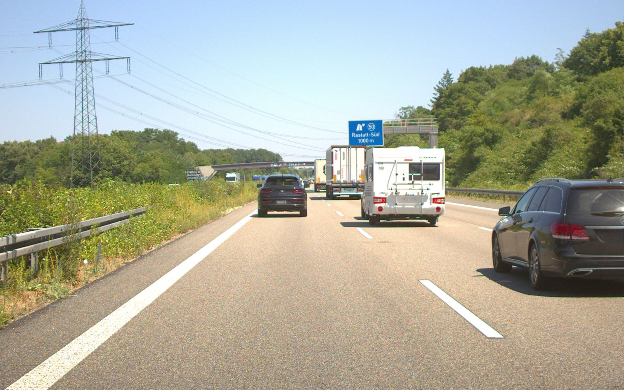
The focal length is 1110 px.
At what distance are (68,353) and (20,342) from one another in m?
1.00

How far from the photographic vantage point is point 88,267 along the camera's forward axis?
1595 centimetres

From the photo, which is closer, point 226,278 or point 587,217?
point 587,217

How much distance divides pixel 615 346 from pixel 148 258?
12382mm

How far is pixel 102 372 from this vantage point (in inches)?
347

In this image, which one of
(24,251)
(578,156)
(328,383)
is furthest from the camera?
(578,156)

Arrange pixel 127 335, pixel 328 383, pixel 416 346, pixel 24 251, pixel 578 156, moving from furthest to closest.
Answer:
1. pixel 578 156
2. pixel 24 251
3. pixel 127 335
4. pixel 416 346
5. pixel 328 383

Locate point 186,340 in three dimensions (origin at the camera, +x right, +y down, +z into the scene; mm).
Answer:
(-1176, 1408, 10587)

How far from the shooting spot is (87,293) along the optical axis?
14.9 m

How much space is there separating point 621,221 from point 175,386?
21.4 ft

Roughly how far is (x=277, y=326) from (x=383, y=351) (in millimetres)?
2131

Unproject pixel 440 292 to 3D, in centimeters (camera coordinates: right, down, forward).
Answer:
(172, 134, 1471)

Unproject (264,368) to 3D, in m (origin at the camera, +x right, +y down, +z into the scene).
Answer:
(-0.37, 1.42, 9.01)

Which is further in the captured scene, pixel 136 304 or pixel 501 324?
pixel 136 304

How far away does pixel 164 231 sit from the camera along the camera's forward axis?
25.3 m

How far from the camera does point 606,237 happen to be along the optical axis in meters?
12.8

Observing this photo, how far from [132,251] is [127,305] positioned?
778 cm

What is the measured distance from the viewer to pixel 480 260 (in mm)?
20150

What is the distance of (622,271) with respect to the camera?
41.4 feet

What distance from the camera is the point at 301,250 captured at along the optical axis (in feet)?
77.4

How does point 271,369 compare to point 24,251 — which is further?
point 24,251

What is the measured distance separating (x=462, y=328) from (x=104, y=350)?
3.63m

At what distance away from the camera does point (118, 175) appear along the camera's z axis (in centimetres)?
2797
